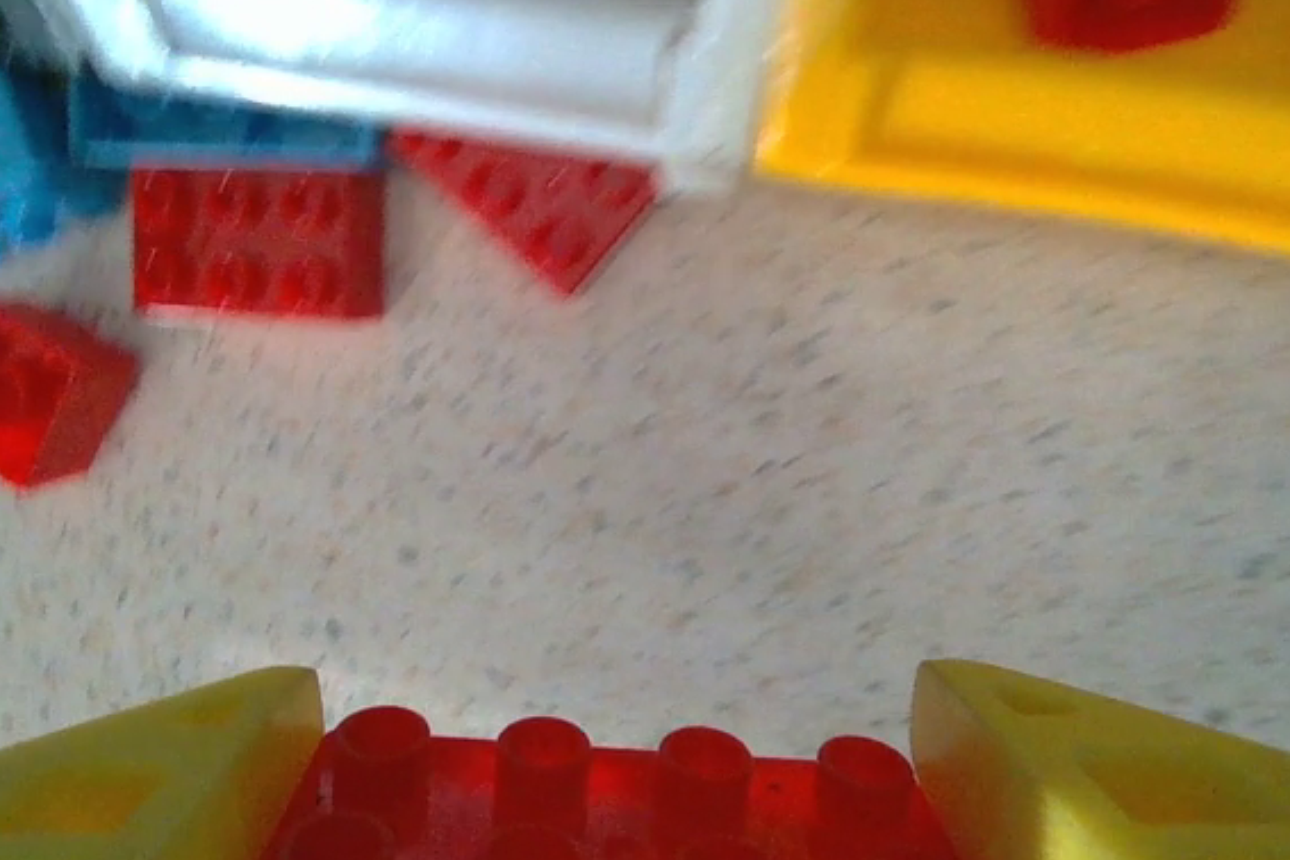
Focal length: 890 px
(1) how wide the long red lego at (271, 242) is, in mm?
Solution: roughly 28 millimeters
(2) If you measured from the camera, would the white container or the long red lego at (271, 242) be closer?
Solution: the white container
(3) The long red lego at (271, 242) — how long is it, in mm?
Solution: roughly 49 millimeters
